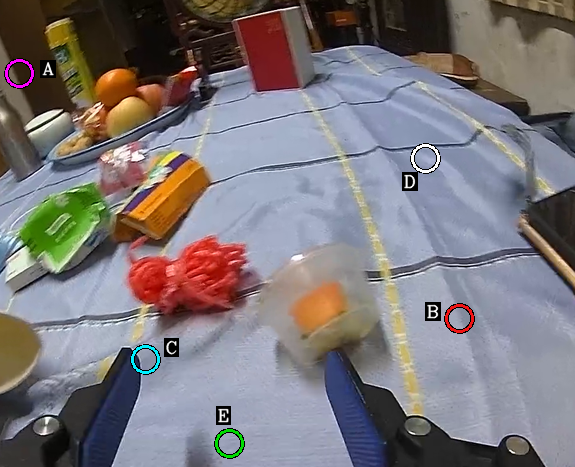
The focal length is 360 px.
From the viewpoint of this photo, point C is 18.1 cm away.
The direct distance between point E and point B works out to 12.5 cm.
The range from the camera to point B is 16.7 cm.
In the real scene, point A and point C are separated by 271.5 cm, point to point.
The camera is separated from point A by 185.2 cm.
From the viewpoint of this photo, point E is 13.0 cm away.
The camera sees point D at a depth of 30.7 cm.
